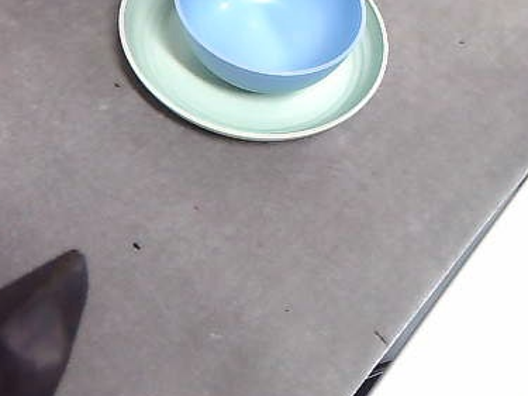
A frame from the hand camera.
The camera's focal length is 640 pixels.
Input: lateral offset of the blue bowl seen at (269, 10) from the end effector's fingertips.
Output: My estimate is 46 mm left.
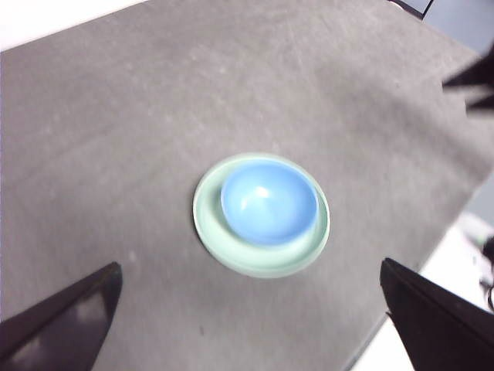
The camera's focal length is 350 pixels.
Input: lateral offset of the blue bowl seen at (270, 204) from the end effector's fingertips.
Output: My estimate is 26 mm right.
